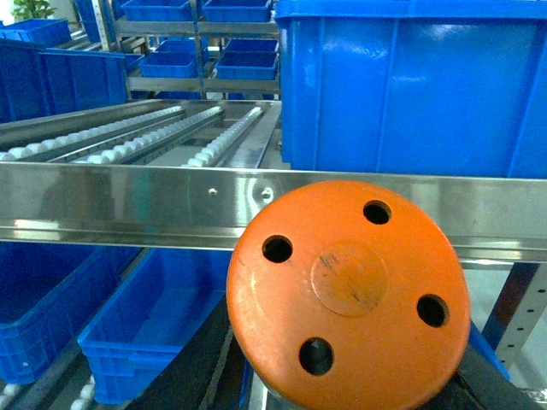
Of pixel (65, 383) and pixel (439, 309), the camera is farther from pixel (65, 383).
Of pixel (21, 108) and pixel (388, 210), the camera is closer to pixel (388, 210).
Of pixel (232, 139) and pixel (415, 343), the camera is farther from pixel (232, 139).
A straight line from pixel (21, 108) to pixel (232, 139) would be 46.3 cm long.
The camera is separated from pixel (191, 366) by 6.6 cm.
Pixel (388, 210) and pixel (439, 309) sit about 2.1 cm from each other.
